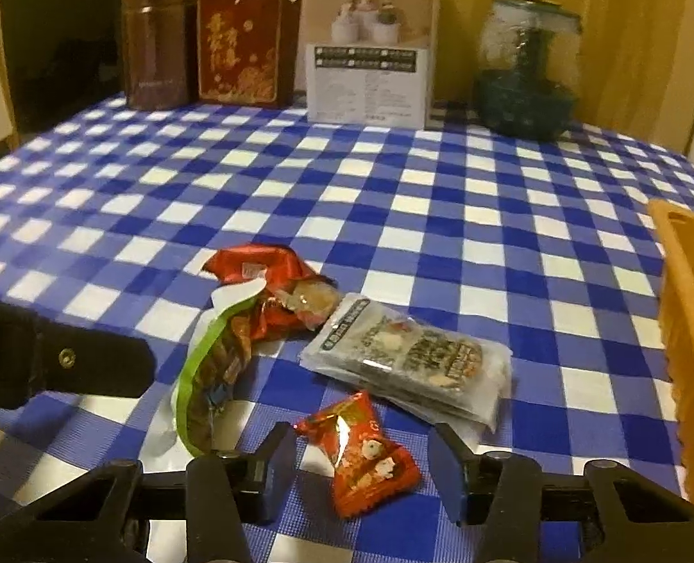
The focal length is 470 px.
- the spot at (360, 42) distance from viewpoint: 46 centimeters
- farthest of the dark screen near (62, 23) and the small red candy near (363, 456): the dark screen
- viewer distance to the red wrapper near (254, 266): 25 centimeters
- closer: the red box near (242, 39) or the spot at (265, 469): the spot at (265, 469)
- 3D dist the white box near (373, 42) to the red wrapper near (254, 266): 33 centimeters
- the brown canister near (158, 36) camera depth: 51 centimeters
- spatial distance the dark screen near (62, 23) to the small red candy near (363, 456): 93 centimeters
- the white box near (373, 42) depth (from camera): 46 centimeters
